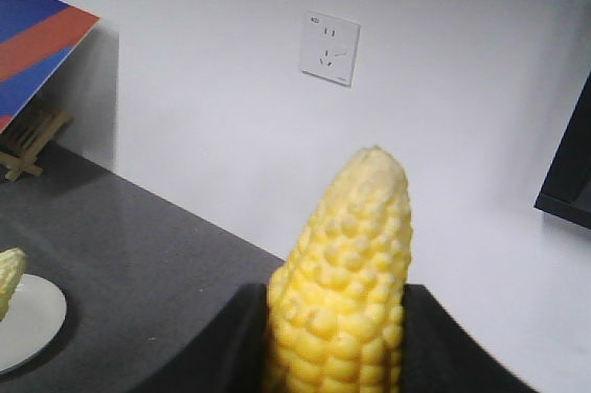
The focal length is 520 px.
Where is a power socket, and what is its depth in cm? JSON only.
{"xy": [328, 49], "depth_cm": 74.8}
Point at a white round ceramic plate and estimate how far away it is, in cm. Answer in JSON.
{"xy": [33, 319], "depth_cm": 74.5}
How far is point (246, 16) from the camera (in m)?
0.803
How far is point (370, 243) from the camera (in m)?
0.103
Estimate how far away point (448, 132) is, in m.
0.705
